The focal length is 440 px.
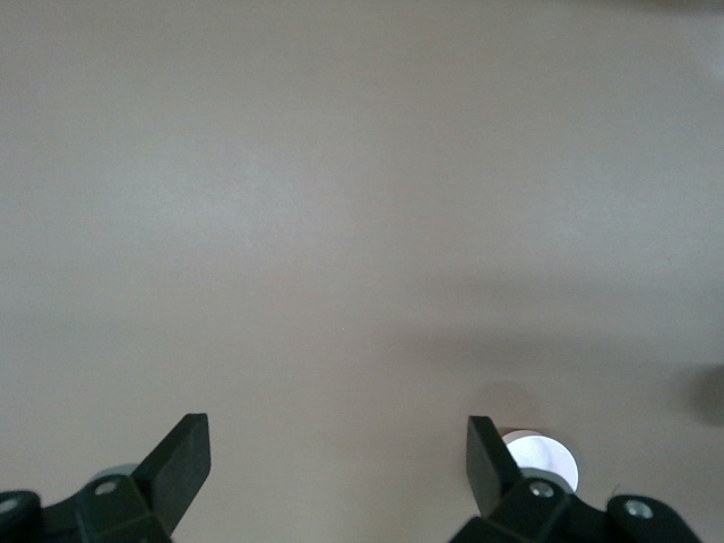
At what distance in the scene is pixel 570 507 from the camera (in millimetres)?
102

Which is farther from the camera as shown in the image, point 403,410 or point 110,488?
point 403,410

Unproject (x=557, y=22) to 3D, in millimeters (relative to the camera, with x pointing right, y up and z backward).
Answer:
(253, 336, -573)

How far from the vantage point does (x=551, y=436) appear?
2.029ft

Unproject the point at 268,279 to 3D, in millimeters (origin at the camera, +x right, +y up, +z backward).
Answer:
(-133, -5, -605)

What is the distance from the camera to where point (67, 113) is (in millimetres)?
589

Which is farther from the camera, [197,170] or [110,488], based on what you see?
[197,170]

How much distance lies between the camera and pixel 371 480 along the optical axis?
62.6cm

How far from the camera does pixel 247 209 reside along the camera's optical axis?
59.7 centimetres

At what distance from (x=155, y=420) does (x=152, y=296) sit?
0.178m

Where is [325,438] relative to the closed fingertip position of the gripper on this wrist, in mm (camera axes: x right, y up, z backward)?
(-47, -168, -458)

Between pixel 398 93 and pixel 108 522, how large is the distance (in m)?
0.580

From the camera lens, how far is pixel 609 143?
585 millimetres

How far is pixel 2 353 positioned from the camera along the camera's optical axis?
0.617 meters

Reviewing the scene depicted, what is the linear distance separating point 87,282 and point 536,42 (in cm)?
69.3

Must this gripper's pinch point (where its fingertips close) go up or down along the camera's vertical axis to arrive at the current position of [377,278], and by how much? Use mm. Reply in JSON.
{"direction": "up", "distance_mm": 59}

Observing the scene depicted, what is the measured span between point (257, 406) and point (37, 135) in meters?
0.478

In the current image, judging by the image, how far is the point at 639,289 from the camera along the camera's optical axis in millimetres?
600

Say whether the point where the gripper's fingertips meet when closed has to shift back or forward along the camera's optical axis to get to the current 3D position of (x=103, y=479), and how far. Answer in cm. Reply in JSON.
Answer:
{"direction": "back", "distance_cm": 5.1}

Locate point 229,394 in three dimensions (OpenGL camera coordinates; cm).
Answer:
(-19.3, -16.7, -61.8)

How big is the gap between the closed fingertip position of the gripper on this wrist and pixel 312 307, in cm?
44.8

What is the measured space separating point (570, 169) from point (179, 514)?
60.7cm

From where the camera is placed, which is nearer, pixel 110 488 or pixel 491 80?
pixel 110 488

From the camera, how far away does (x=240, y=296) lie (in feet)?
1.991

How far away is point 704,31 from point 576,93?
17.9 centimetres
